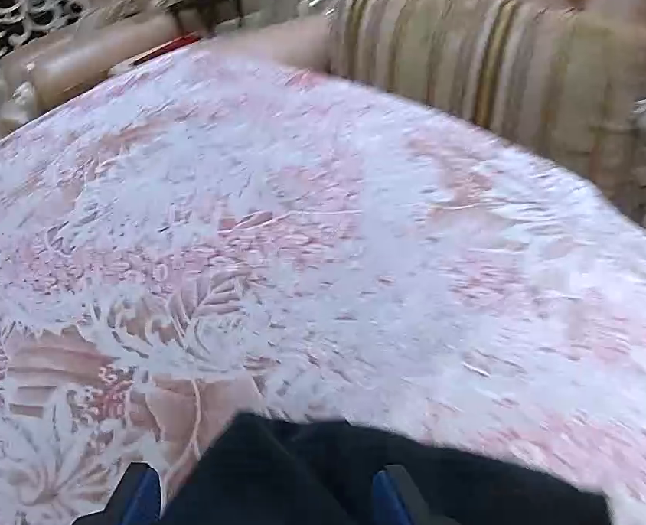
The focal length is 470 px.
the spot at pixel (399, 350) distance from lens:
0.21 m
the spot at pixel (214, 15) distance from lens:
1.30 m
the spot at pixel (392, 25) distance from lens:
0.62 m
